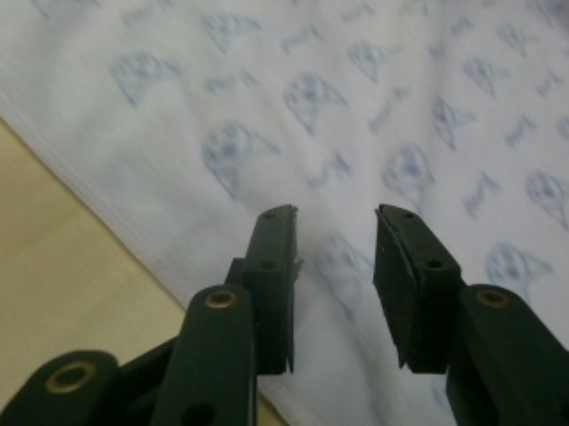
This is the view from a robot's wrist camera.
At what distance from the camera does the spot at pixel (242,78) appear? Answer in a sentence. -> I'd estimate 188 mm.
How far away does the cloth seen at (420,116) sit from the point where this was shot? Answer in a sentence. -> It's 196 mm away.
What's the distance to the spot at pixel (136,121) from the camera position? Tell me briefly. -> About 165 mm from the camera.
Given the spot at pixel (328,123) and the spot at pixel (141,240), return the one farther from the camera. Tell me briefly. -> Farther: the spot at pixel (328,123)
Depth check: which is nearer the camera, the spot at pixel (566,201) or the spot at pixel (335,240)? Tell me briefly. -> The spot at pixel (335,240), it seems.
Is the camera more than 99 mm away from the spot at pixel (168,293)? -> Yep.
